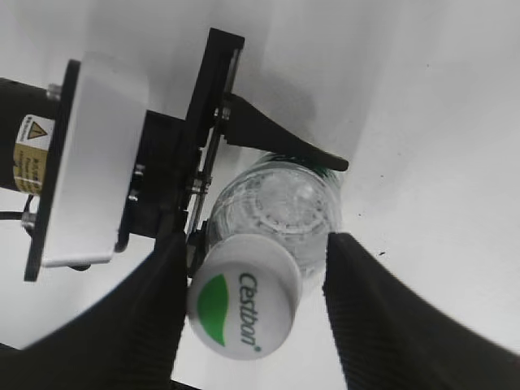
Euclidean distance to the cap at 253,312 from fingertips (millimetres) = 20
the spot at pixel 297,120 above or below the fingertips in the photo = above
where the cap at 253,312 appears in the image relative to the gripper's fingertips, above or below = below
